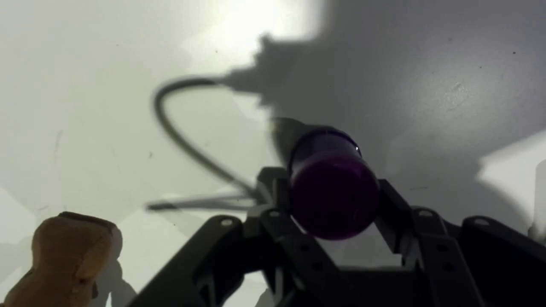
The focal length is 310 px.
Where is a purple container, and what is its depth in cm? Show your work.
Location: (334, 184)
Edges: (290, 185), (377, 181)
Apparent size = √((377 − 290)² + (185 − 181)²) = 87 px
True size ≈ 4.0 cm
Distance from the camera = focal length × true size / apparent size = 310 × 4.0 / 87 = 14.3 cm
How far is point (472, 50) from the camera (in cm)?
17.8
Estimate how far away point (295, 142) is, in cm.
20.1
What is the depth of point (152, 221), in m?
0.227
